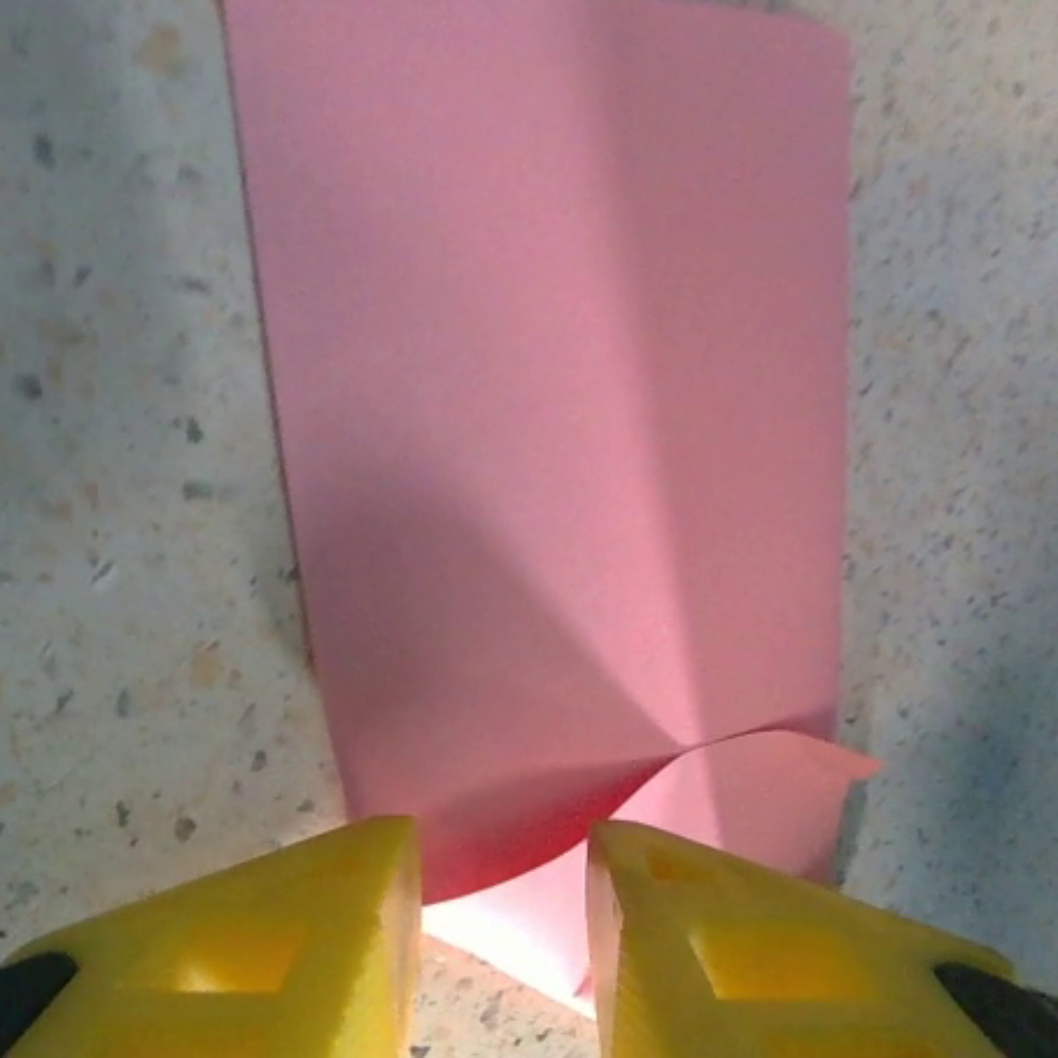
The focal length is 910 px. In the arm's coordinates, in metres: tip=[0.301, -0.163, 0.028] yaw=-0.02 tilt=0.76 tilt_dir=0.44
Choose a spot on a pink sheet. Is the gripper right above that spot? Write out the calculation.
Pink sheet: at (548, 210)
Spot straight below the gripper: (400, 805)
Error right in the image ~ 0.022 m
Error up in the image ~ 0.070 m
Image right, in the arm's axes = (cos(yaw), sin(yaw)) = (cos(-0.02), sin(-0.02)) = (1.000, -0.020)
Image up, in the arm's axes = (-sin(yaw), cos(yaw)) = (0.020, 1.000)
Move = error right * image right + error up * image up = 0.022 * (1.000, -0.020) + 0.070 * (0.020, 1.000) = (0.023, 0.070) m
Goal = tip + move = (0.301, -0.163) + (0.023, 0.070) = (0.324, -0.093) m
Length of the move = sqrt(0.023**2 + 0.070**2) = 0.074 m
Lined up (within 0.02 m)? 0.074 >= 0.02, so no
